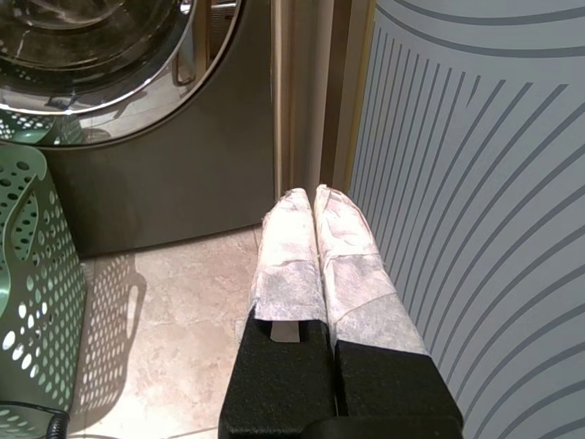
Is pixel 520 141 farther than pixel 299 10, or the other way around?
pixel 299 10

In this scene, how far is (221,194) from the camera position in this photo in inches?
33.24

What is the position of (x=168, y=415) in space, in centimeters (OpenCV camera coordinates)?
(-19.7, 31.0, 69.8)

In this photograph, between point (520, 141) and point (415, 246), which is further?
point (415, 246)

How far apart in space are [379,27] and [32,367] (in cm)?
57.2

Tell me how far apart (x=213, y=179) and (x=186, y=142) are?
0.098 m

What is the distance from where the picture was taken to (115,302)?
32.40 inches

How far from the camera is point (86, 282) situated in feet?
2.765

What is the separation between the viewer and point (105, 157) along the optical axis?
71.4 centimetres

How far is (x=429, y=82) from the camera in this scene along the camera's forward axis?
242mm

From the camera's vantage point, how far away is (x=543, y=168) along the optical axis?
9.13 inches

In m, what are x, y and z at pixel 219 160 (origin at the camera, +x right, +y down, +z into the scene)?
(-0.130, -0.104, 0.781)

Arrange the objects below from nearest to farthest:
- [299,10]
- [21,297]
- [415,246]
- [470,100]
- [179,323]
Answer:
[470,100] → [415,246] → [21,297] → [299,10] → [179,323]

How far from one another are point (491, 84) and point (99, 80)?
57.3 cm

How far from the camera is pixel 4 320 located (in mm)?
490

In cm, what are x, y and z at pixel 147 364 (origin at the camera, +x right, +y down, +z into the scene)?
(-24.7, 24.6, 75.1)

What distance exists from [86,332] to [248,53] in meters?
0.554

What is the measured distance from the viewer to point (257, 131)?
76.1cm

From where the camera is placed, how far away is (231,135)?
2.462 feet

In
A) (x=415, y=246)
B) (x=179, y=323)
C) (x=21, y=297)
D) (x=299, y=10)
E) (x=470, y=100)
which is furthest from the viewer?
(x=179, y=323)

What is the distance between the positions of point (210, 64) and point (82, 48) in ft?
0.568

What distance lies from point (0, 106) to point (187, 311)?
0.446m

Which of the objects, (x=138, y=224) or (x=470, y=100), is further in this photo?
(x=138, y=224)
